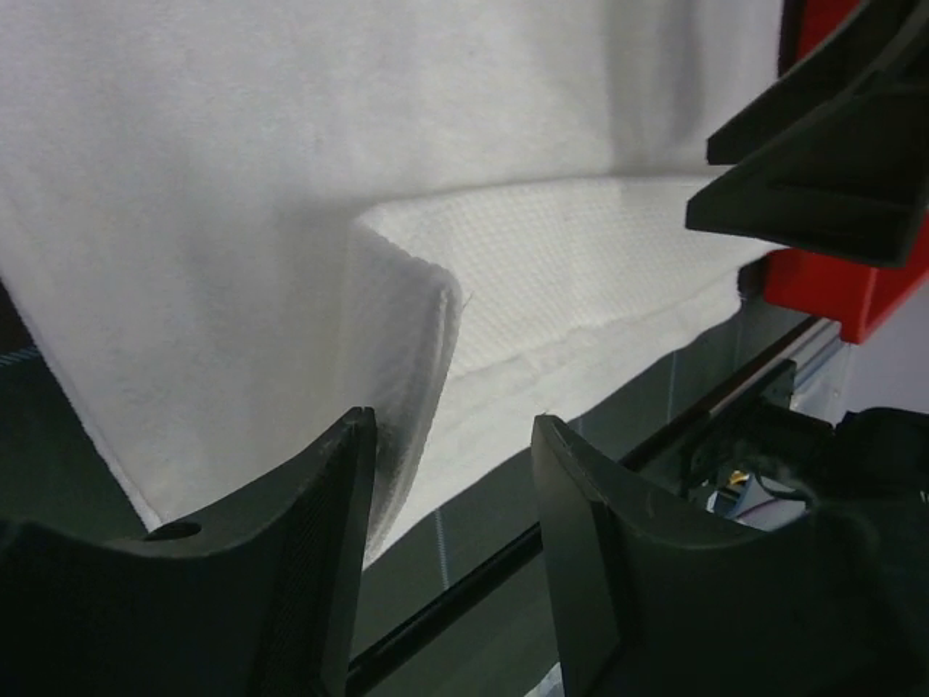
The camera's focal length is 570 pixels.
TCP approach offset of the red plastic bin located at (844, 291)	8.2 inches
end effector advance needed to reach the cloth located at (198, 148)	2.1 inches
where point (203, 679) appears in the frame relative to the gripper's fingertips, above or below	Below
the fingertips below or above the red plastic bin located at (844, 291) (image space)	Below
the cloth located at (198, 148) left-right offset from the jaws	Left by 2.6 inches
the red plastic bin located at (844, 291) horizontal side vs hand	Right
